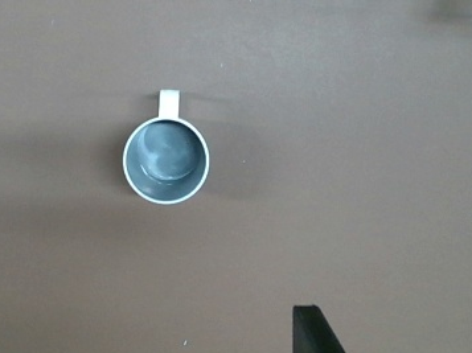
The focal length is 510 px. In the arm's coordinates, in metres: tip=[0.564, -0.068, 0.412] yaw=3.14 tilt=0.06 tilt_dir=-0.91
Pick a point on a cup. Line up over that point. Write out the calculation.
Cup: pixel (167, 154)
Going straight down, the gripper lands at: (177, 156)
Error right in the picture ≈ -0.011 m
Error up in the picture ≈ 0.003 m
Picture right, in the arm's axes = (cos(yaw), sin(yaw)) = (cos(3.14), sin(3.14)) = (-1.000, 0.002)
Picture up, in the arm's axes = (-sin(yaw), cos(yaw)) = (-0.002, -1.000)
Move = error right · picture right + error up · picture up = -0.011 · (-1.000, 0.002) + 0.003 · (-0.002, -1.000) = (0.011, -0.003) m
Goal = tip + move = (0.564, -0.068) + (0.011, -0.003) = (0.575, -0.071) m
Distance to move = √(0.011² + (-0.003)²) = 0.011 m
Lined up to begin with (within 0.02 m)? 0.011 < 0.02, so yes
